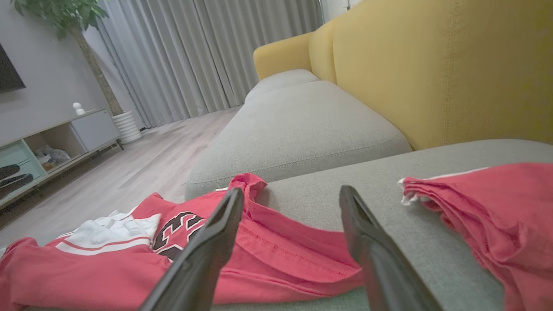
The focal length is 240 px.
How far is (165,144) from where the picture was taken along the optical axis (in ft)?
8.306

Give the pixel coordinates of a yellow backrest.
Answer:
[437,69]

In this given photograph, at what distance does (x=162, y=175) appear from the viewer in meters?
1.663

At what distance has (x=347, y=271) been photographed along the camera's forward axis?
170mm

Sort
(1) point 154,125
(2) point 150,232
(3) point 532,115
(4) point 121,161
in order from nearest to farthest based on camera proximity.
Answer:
(2) point 150,232, (3) point 532,115, (4) point 121,161, (1) point 154,125

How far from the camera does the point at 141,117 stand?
12.105ft

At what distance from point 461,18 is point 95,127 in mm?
2955

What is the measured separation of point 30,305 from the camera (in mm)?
218

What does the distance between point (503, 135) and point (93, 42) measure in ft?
13.597

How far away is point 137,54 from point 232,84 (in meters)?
1.306

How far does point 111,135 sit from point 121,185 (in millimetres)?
1224

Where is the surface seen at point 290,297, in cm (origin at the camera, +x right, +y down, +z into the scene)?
(1.0, 10.5, 16.7)

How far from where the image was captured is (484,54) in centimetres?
38.9

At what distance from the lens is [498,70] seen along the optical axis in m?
0.392

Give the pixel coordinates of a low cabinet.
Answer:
[37, 147]

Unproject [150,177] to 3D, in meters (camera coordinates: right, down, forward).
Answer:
(-0.885, 0.157, 1.707)

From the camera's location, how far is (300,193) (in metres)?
0.321

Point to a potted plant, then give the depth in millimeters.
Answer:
[61,7], 2476 millimeters

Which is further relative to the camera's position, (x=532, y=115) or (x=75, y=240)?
(x=532, y=115)

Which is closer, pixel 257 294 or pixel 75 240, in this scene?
pixel 257 294
